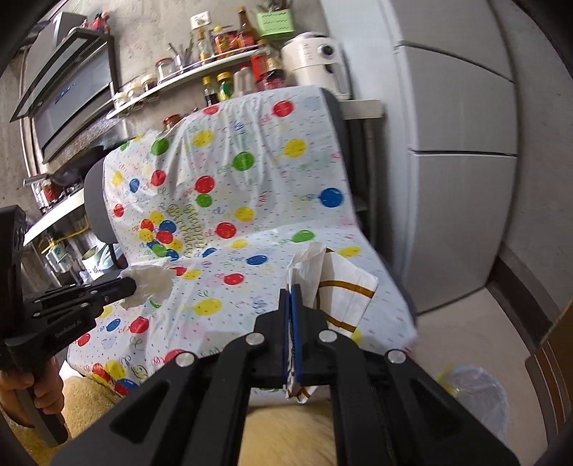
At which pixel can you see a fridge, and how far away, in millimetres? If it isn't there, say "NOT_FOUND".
[462, 154], 401 mm
